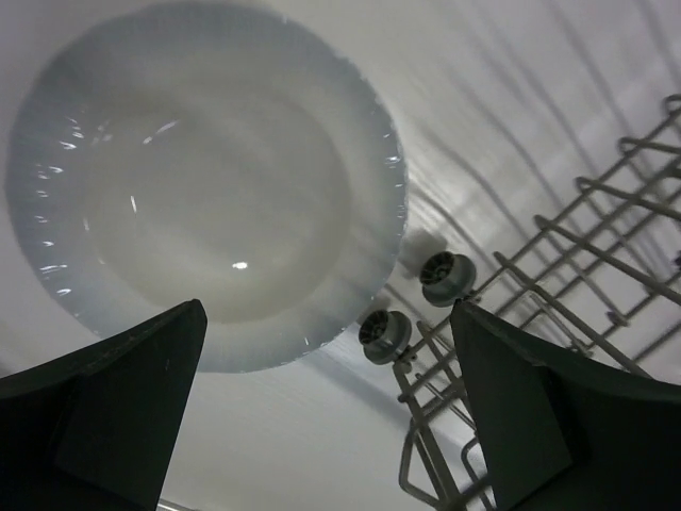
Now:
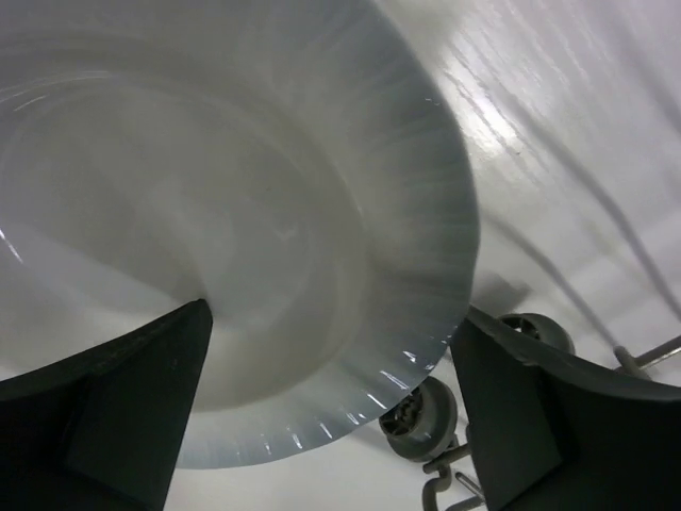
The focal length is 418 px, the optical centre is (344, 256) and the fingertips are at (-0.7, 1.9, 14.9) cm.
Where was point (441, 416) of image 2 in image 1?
[400, 328]
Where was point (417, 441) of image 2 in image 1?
[383, 346]
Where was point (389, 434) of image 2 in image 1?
[364, 344]
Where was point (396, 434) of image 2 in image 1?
[368, 342]
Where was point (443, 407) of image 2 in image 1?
[401, 322]
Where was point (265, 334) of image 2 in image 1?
[281, 270]
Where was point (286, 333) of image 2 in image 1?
[299, 265]
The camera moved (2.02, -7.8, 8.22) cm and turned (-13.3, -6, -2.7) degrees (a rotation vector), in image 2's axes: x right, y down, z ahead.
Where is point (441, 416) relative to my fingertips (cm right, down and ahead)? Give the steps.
Same point in image 1: (400, 328)
Lens distortion: small
Corrected for the turn = (400, 328) rotated by (13.3, 6, 2.7) degrees = (443, 234)
Shift in y = 234 - 416 = -182 px
Pixels from centre = 234 - 256 = -22 px
Depth = (focal length * move down - pixels from centre * move ahead) / shift = (418 * (-7.8) - (-22) * 8.22) / (-182) = (-3260.4 - (-180.84)) / (-182) = -3079.56 / (-182) = 16.9 cm
Right of the camera = (x - centre x) * depth / focal length = (441 - 344) * 16.9 / 418 = 3.9 cm
Down from the camera = (y - centre y) * depth / focal length = (416 - 256) * 16.9 / 418 = 6.5 cm
From the fingertips = (right, down, depth) - fingertips = (3.9, 6.5, 16.9) - (-0.7, 1.9, 14.9) = (4.6, 4.6, 2.0) cm
Would the fingertips close on that exact spot? no
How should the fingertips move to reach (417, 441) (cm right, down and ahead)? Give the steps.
Same point in image 1: (383, 346)
Lens distortion: small
Corrected for the turn = (383, 346) rotated by (13.3, 6, 2.7) degrees = (425, 251)
Shift in y = 251 - 441 = -190 px
Pixels from centre = 251 - 256 = -5 px
Depth = (focal length * move down - pixels from centre * move ahead) / shift = (418 * (-7.8) - (-5) * 8.22) / (-190) = (-3260.4 - (-41.1)) / (-190) = -3219.3 / (-190) = 16.9 cm
Right of the camera = (x - centre x) * depth / focal length = (417 - 344) * 16.9 / 418 = 3.0 cm
Down from the camera = (y - centre y) * depth / focal length = (441 - 256) * 16.9 / 418 = 7.5 cm
From the fingertips = (right, down, depth) - fingertips = (3.0, 7.5, 16.9) - (-0.7, 1.9, 14.9) = (3.7, 5.6, 2.0) cm
Would the fingertips close on that exact spot? no
